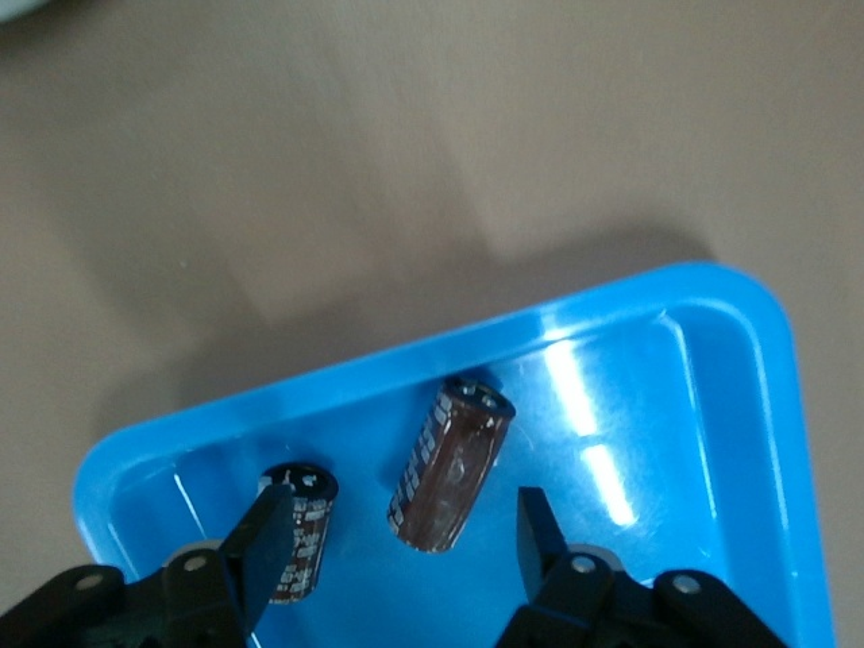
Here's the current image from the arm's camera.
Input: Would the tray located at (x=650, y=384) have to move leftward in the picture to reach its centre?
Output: yes
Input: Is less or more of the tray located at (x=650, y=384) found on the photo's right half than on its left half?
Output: more
